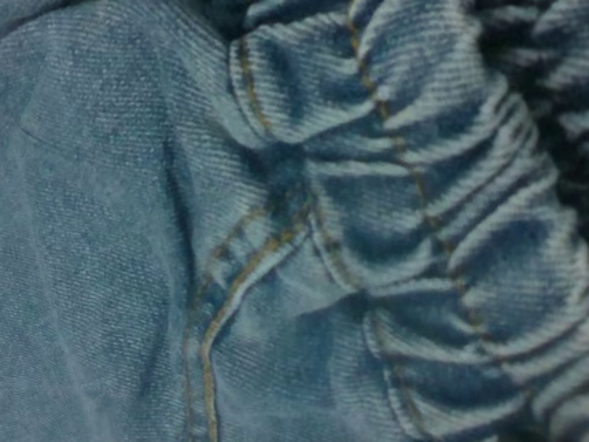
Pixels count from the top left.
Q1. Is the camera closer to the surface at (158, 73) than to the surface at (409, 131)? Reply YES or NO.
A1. NO

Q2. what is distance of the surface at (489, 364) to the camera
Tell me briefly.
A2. Roughly 0.114 meters from the viewpoint.

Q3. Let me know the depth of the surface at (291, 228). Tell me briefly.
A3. Approximately 0.134 meters.

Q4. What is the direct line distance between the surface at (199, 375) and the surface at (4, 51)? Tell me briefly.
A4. approx 0.083 meters

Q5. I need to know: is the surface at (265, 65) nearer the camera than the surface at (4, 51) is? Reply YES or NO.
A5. YES

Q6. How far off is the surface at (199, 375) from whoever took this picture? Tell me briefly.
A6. It's about 0.166 meters away.

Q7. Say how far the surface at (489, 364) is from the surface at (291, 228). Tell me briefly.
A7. It's about 0.038 meters.

